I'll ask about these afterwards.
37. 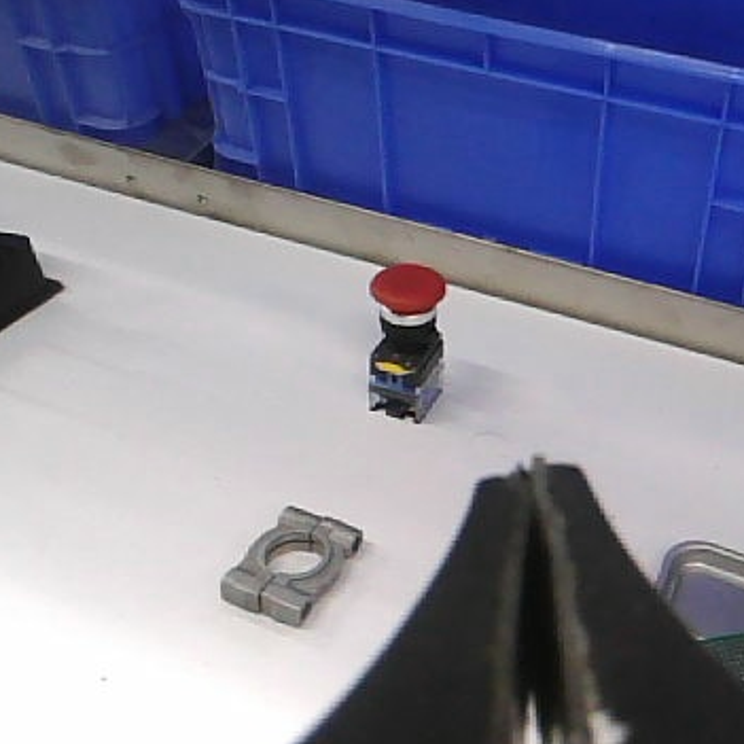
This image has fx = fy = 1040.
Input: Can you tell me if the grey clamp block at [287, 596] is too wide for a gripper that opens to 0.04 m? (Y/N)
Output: Y
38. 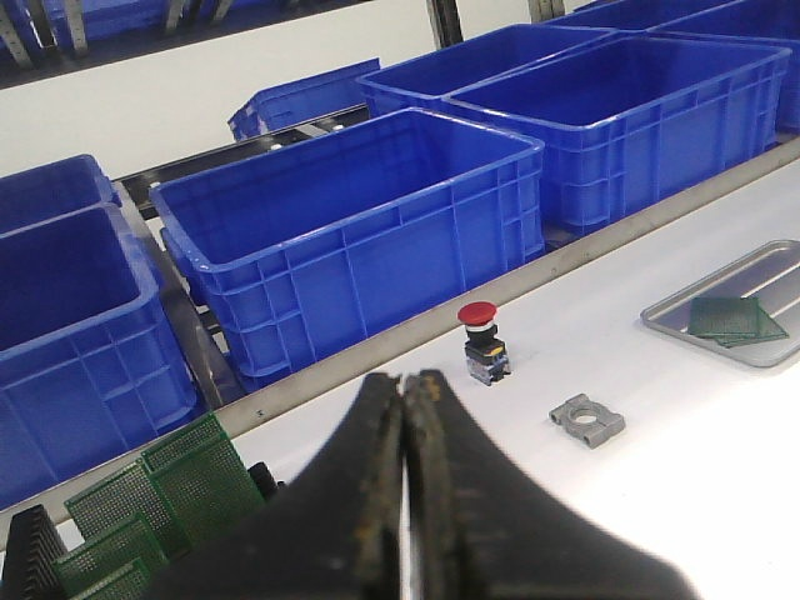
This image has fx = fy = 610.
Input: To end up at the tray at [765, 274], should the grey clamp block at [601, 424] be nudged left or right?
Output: right
